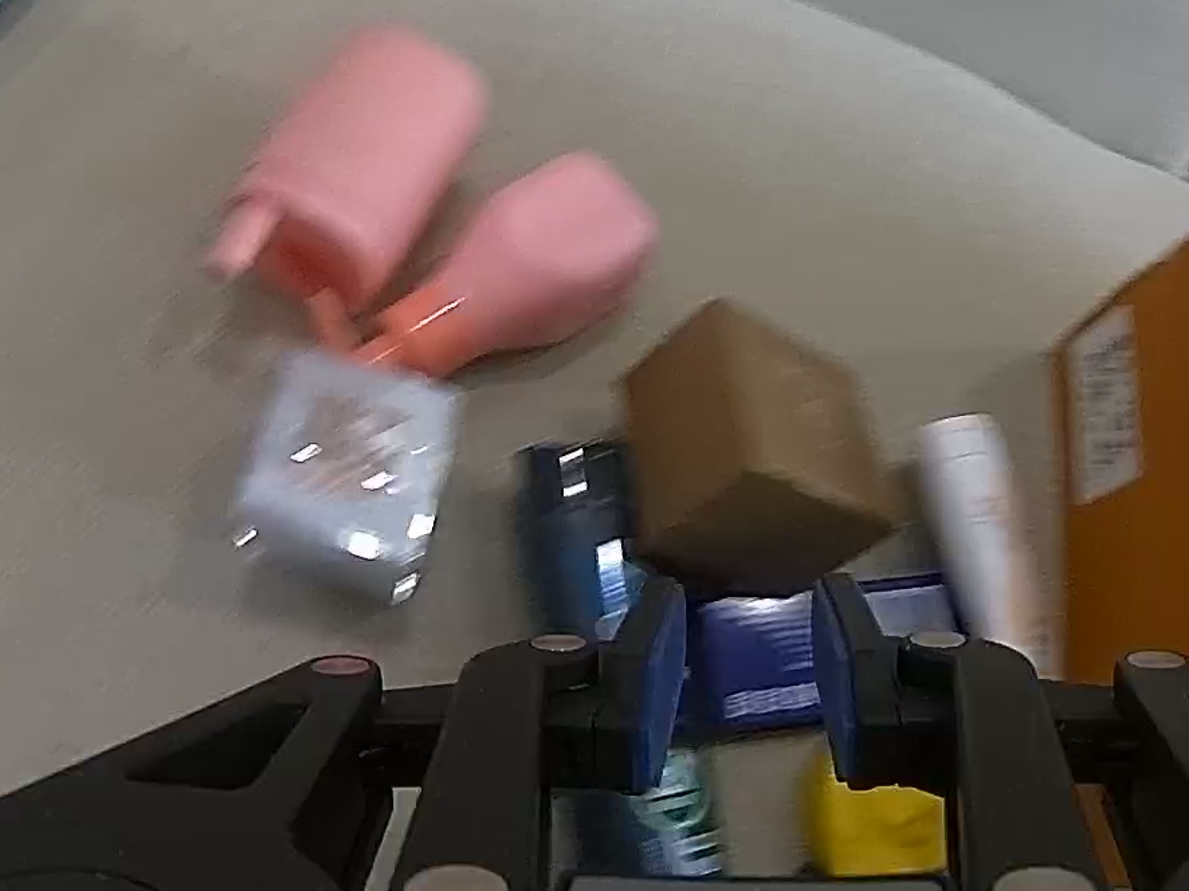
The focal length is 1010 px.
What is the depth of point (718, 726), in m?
0.252
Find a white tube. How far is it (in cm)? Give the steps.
Position in the image: (969, 513)
Edge pixels: (939, 562), (1027, 537)
Size in pixels = √((1027 - 939)² + (562 - 537)²) = 91 px
True size ≈ 2.7 cm
Distance = focal length × true size / size in pixels = 1010 × 2.7 / 91 = 30.0 cm
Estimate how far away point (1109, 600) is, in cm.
30.3
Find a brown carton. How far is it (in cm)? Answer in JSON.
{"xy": [749, 452], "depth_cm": 23.1}
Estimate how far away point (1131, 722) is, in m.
0.088
